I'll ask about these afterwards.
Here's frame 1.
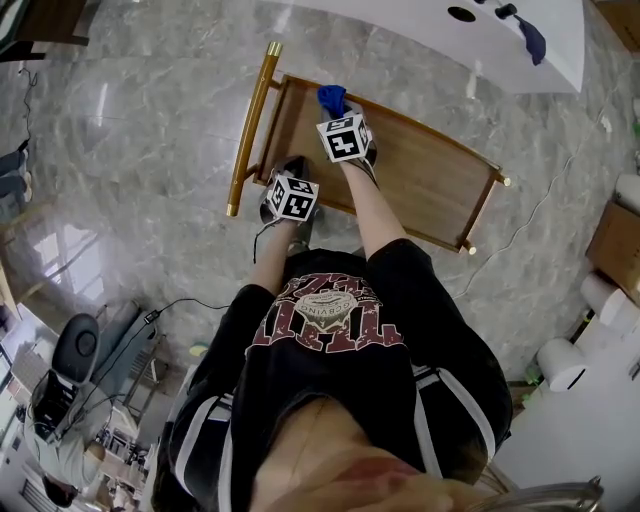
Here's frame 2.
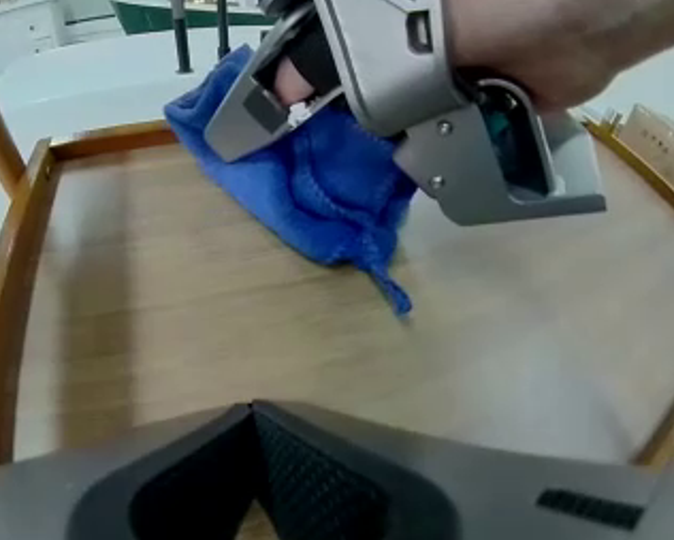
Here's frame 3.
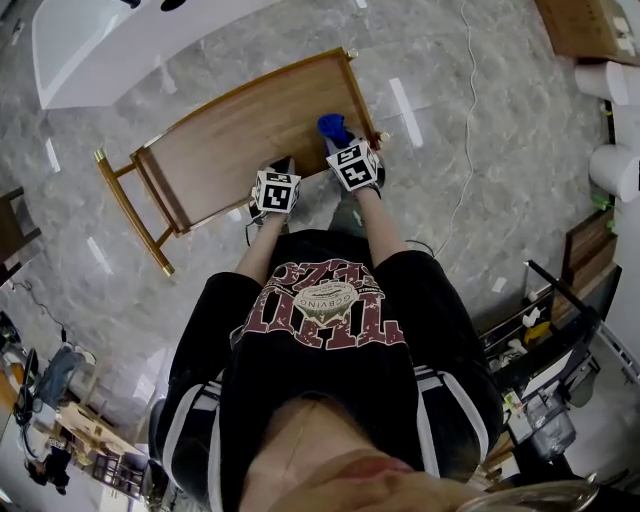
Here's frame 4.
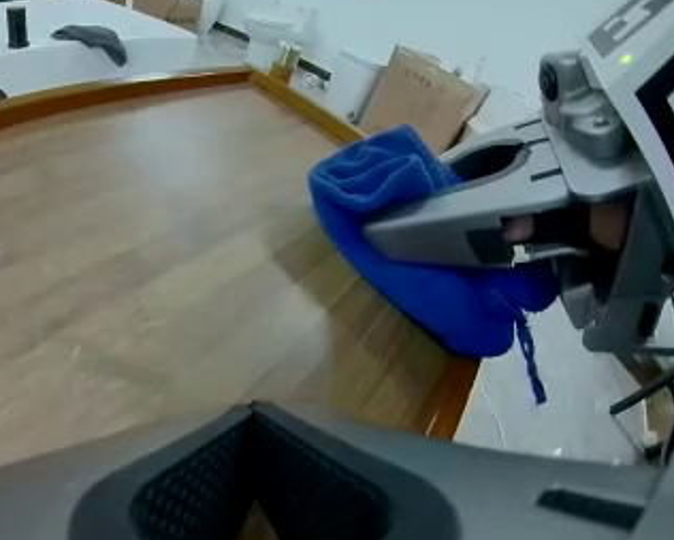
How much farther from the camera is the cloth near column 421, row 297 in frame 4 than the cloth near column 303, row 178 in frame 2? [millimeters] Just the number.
25
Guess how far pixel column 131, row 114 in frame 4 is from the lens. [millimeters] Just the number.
185
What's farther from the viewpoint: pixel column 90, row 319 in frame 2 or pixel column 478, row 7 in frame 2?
pixel column 90, row 319 in frame 2
